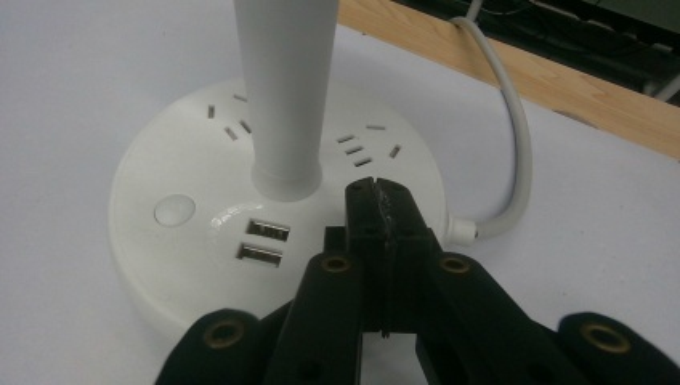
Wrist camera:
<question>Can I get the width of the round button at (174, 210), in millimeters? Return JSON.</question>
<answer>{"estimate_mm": 12}</answer>
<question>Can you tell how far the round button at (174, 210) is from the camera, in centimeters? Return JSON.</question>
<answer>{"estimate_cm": 11.0}</answer>
